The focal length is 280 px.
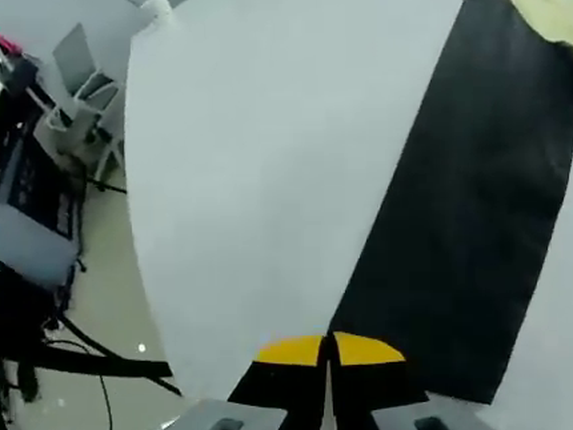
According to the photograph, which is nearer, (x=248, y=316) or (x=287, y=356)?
(x=287, y=356)

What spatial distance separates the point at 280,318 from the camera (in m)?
0.145

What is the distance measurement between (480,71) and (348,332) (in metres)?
0.211

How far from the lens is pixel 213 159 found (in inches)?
8.56

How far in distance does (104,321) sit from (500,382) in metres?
1.618

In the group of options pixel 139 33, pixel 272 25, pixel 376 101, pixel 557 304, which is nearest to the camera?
pixel 557 304

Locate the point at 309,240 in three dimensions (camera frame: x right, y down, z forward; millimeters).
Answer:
(13, 14, 158)

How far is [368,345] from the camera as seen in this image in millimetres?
94

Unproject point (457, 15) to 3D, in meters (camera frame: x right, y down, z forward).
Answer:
(0.173, -0.215, 0.203)

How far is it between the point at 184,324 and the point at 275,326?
0.209ft

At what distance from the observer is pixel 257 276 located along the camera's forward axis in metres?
0.160

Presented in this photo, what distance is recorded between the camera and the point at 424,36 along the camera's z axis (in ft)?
0.671

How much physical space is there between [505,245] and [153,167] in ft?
0.921

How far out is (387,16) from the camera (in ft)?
0.780

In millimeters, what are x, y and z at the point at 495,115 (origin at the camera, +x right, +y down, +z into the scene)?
(137, -68, 143)

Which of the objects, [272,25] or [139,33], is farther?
[139,33]

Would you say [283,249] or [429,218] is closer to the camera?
[429,218]

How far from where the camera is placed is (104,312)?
4.001 feet

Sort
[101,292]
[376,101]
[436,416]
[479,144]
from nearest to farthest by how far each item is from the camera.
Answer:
[436,416] → [479,144] → [376,101] → [101,292]

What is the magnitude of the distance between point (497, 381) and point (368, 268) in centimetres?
9.1

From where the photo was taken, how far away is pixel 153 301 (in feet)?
0.592

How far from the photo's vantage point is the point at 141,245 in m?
0.208

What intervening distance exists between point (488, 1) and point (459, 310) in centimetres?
35.2
